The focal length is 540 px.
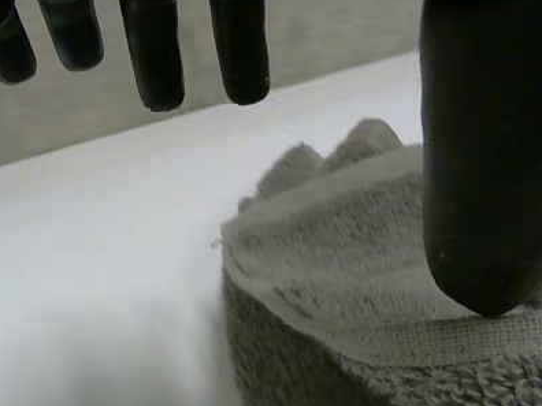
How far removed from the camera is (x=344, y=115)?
2.125ft

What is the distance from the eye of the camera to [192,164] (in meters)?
0.557

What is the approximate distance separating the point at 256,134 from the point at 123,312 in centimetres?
33.7

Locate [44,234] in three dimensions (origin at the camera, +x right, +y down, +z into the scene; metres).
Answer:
(-0.191, 0.027, 0.441)

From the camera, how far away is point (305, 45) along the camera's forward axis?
2.684 feet

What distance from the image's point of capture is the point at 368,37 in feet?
2.849

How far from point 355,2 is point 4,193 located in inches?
22.87

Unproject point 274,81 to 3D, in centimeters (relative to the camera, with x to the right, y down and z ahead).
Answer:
(0.4, -18.1, 80.8)

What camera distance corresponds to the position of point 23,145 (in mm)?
663

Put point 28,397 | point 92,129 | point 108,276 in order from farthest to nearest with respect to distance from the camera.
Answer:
point 92,129 → point 108,276 → point 28,397

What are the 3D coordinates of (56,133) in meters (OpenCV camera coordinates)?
(-0.276, -0.090, 0.679)

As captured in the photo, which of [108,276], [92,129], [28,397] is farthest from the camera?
[92,129]

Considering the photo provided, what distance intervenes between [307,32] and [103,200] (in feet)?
1.491

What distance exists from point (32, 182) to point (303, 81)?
433 mm

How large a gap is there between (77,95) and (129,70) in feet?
0.246

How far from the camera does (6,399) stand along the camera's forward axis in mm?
268

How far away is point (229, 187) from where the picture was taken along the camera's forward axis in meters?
0.486

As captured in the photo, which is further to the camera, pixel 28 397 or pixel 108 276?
pixel 108 276

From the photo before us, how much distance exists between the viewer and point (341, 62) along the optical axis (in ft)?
2.805

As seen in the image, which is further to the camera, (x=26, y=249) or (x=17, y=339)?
(x=26, y=249)

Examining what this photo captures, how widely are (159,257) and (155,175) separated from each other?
0.174 meters

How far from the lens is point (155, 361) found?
285mm
